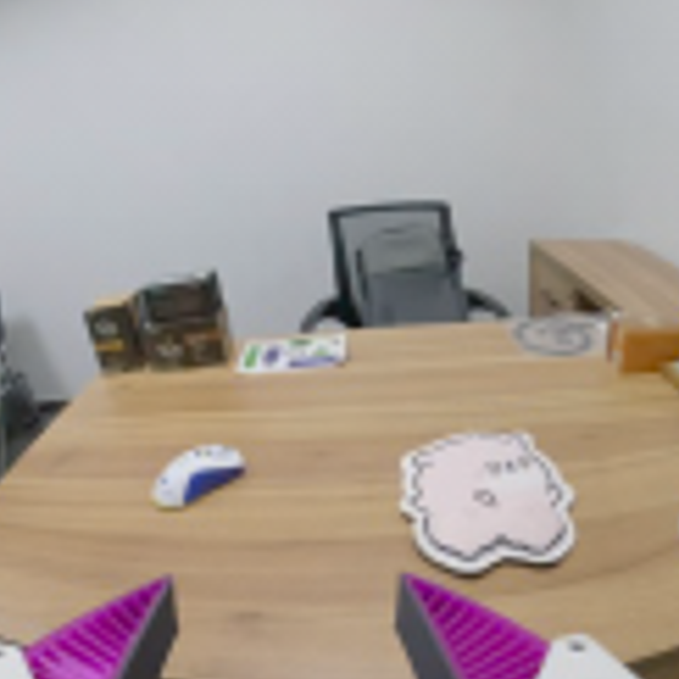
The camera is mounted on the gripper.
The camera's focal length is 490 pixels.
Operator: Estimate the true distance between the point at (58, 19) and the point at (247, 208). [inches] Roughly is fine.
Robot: 56 inches
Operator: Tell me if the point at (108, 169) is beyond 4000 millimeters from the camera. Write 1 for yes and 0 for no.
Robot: 0
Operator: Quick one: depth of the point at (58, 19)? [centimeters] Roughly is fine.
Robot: 168 centimeters
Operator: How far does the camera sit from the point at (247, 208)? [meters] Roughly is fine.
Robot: 2.05 meters
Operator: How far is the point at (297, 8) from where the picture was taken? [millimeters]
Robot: 1662 millimeters
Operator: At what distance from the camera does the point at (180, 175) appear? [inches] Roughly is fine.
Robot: 79 inches
